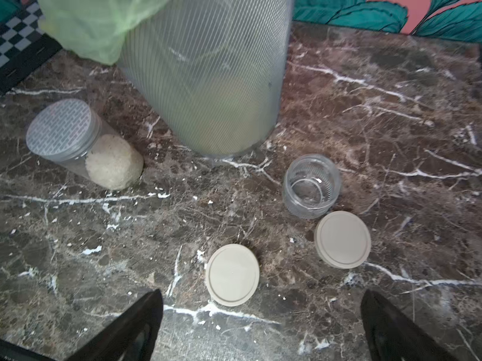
> To move the dotted-lid jar farther from the frame's centre, would a left or right pan of the camera help?
(1) left
(2) right
(2)
> If the box drawn around the beige lid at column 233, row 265 is expanded until it covers the dotted-lid jar too, which vertical edge of the box stays where it was, the left or right one?
(1) right
(2) left
(1)
